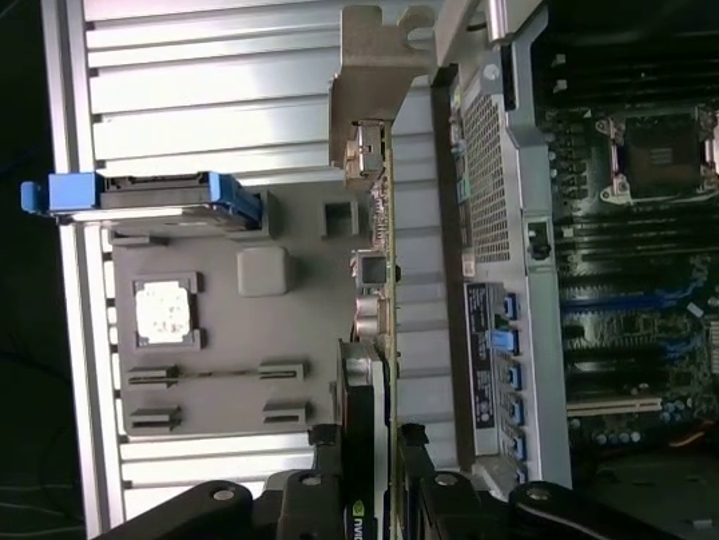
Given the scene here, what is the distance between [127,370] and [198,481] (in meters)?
0.115

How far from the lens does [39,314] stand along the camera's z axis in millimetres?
1245

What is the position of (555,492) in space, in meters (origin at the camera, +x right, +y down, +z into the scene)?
(0.038, 0.044, 0.102)

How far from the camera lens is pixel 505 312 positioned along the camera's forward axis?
0.312m

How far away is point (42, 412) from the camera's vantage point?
125.4cm

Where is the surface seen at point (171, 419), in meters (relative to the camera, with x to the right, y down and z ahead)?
(-0.156, 0.124, 0.427)

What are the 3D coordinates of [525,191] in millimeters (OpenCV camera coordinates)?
(87, -41, 281)

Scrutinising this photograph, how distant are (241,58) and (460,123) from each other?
0.644 feet

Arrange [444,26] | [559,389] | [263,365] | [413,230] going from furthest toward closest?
1. [413,230]
2. [263,365]
3. [444,26]
4. [559,389]

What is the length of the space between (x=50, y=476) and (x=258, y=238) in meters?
1.216

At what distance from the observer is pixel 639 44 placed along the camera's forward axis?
43.2 centimetres

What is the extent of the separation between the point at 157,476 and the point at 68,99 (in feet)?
1.112

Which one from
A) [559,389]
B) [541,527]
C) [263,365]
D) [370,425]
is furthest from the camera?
[263,365]

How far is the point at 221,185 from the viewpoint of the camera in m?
0.286

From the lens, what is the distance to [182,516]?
0.292ft

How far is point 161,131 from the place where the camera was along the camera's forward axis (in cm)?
45.1

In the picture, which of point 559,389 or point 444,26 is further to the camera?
point 444,26

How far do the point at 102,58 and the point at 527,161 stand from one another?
37.8cm

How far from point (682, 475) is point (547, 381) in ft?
0.631

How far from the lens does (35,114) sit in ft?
4.175

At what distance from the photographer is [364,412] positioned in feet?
0.467

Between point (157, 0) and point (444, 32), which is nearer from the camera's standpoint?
point (444, 32)

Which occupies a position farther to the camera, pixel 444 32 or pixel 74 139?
pixel 74 139
